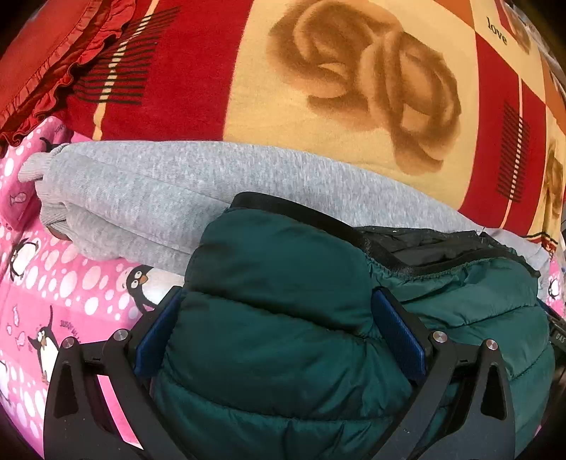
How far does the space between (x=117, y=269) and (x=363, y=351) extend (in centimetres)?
16.1

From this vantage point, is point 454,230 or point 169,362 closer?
point 169,362

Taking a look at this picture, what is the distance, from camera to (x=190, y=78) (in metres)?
0.136

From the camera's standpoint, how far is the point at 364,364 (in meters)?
0.078

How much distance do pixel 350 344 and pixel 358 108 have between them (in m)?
0.170

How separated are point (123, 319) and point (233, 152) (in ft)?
0.430

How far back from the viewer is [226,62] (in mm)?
132

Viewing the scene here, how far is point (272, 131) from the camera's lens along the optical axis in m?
0.159

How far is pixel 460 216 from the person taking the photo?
0.178 metres

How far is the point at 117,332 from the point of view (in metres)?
0.062

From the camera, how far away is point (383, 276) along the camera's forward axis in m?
0.114

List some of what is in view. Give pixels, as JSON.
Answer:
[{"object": "pink penguin-print sheet", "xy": [53, 283]}, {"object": "dark green quilted puffer jacket", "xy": [276, 283]}]

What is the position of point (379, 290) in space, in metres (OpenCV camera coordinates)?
(0.051, 0.030, 0.102)

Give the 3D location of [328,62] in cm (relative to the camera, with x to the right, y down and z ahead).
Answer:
(3.9, -13.8, 13.4)

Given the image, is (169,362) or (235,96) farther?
(235,96)

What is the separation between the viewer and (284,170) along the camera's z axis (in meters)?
0.146

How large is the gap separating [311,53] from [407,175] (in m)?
0.138

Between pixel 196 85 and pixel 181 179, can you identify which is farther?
pixel 196 85
